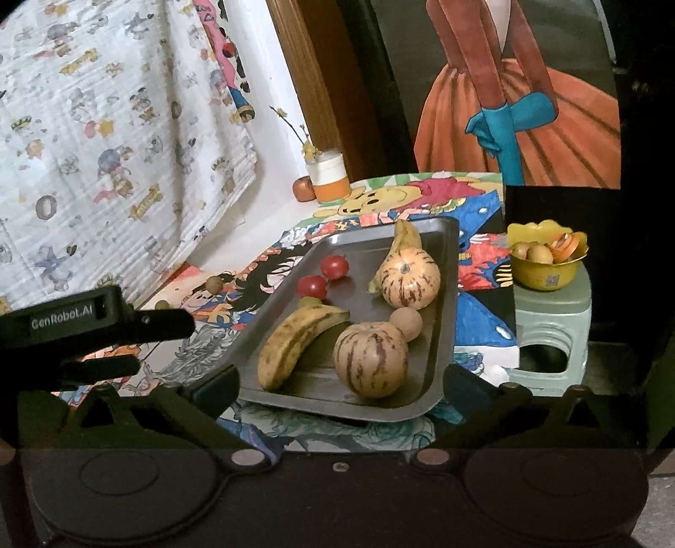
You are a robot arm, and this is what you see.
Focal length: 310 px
If you measured straight from point [390, 413] to point [493, 47] with a ruler, what would you get? -> 83.0 centimeters
At what distance from the camera does point [493, 47] appear? -> 52.9 centimeters
Depth estimate for point [436, 295], please. -> 27.8 centimeters
